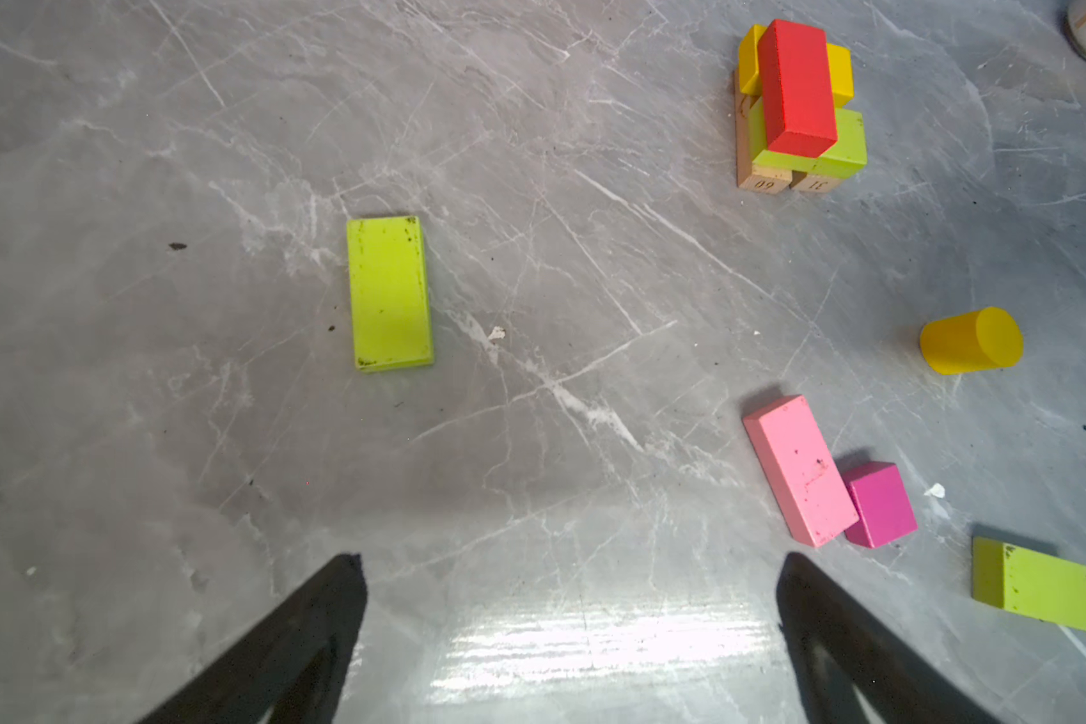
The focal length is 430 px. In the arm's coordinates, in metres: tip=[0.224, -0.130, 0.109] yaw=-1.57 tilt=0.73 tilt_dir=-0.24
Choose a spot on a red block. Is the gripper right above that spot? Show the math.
Red block: pixel (796, 89)
Going straight down, the gripper lands at: (518, 513)
Gap right in the image ≈ 0.124 m
Gap up in the image ≈ 0.184 m
Image right, in the arm's axes = (cos(yaw), sin(yaw)) = (cos(-1.57), sin(-1.57)) = (0.001, -1.000)
Image up, in the arm's axes = (-sin(yaw), cos(yaw)) = (1.000, 0.001)
Move = gap right × image right + gap up × image up = 0.124 × (0.001, -1.000) + 0.184 × (1.000, 0.001) = (0.184, -0.124) m
New position = tip + move = (0.224, -0.130) + (0.184, -0.124) = (0.408, -0.254) m
Distance to move = √(0.184² + (-0.124)²) = 0.222 m
Lined up (within 0.02 m)? 0.222 ≥ 0.02, so no
